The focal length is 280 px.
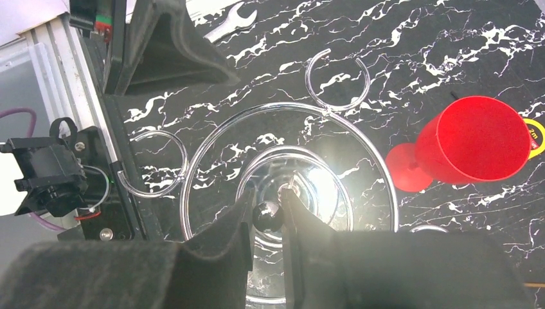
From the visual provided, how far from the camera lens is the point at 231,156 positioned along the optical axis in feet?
1.437

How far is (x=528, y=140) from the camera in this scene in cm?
25.4

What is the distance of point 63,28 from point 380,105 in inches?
22.62

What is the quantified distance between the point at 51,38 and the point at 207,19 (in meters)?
0.288

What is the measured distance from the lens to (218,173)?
0.434 m

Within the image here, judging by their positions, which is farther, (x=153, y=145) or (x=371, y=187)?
(x=153, y=145)

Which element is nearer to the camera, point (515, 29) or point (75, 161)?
point (75, 161)

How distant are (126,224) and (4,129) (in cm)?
28.0

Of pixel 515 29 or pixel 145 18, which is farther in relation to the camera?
pixel 515 29

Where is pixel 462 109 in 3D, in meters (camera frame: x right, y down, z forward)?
(0.194, -0.049, 0.283)

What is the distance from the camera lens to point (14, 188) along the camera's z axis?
287 mm

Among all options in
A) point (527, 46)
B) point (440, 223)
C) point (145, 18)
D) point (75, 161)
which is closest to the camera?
point (145, 18)

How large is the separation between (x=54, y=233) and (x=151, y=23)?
1.580 feet

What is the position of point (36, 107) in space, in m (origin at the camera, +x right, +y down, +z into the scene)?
(-0.408, -0.086, 0.475)

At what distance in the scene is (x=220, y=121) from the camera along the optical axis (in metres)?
0.449

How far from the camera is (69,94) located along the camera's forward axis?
47.6 centimetres

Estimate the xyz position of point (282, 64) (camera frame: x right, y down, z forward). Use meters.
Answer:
(0.016, -0.154, 0.460)

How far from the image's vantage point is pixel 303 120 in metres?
0.442

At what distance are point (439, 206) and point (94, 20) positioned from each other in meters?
0.452

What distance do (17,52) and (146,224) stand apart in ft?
1.307

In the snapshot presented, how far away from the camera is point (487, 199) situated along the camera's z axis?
15.95 inches

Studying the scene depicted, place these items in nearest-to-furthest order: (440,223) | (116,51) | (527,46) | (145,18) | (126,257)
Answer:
(126,257), (145,18), (116,51), (440,223), (527,46)

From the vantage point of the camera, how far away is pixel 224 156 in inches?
17.27
